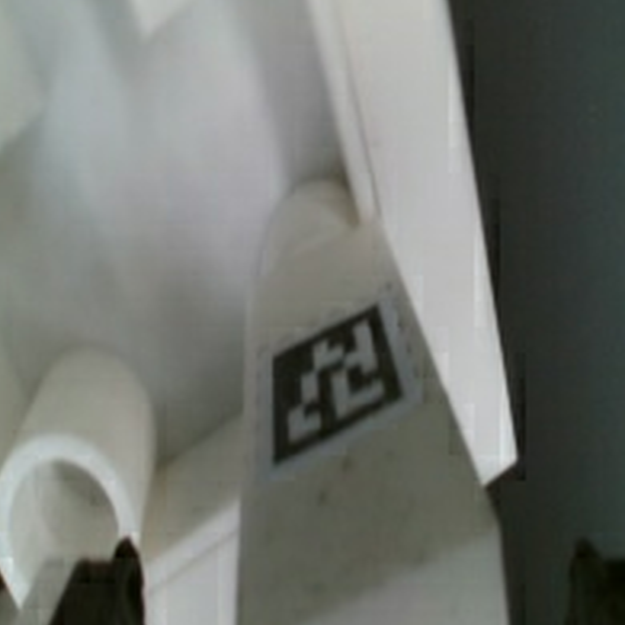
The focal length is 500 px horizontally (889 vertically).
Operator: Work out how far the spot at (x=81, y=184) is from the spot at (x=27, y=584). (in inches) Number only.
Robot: 2
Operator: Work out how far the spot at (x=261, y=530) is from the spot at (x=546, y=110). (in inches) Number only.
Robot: 4
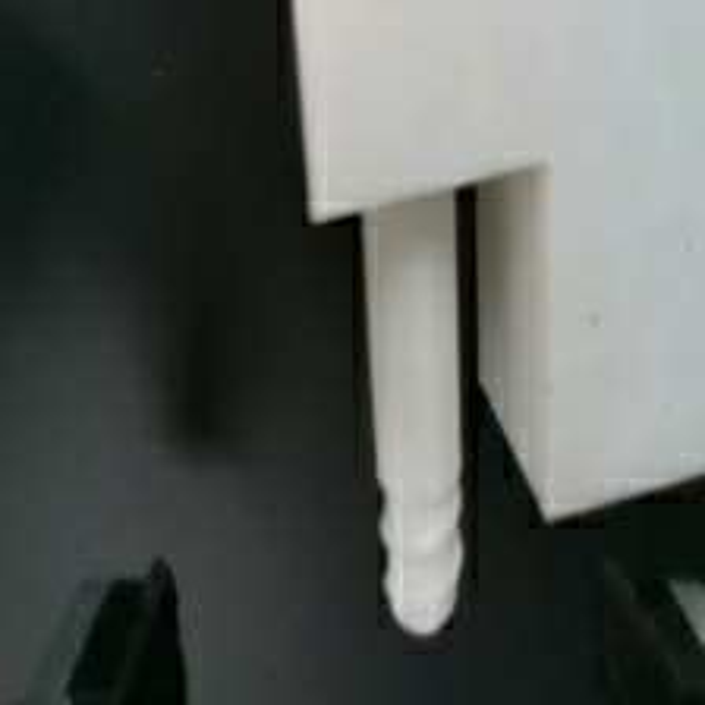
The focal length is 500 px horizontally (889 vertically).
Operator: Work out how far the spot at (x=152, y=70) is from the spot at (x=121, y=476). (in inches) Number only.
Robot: 2
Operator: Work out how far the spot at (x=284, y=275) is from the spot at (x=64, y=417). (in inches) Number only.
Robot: 2
